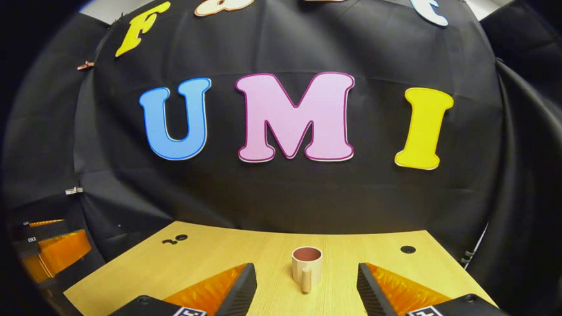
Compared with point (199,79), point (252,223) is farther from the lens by 169 millimeters.
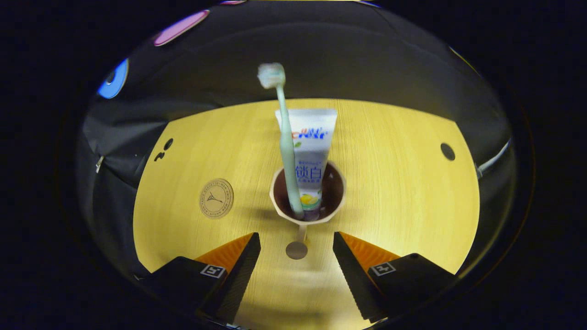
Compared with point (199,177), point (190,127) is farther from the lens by 109 millimeters.
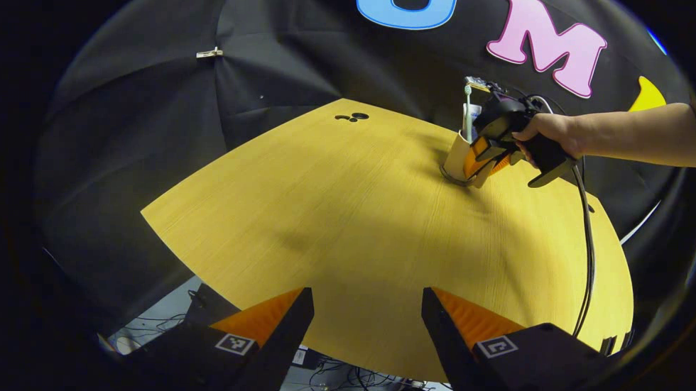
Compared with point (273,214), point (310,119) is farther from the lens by 277 millimeters.
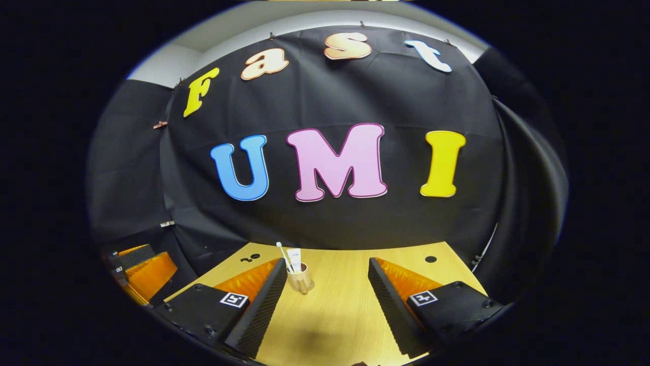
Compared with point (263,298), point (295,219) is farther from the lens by 634 millimeters.
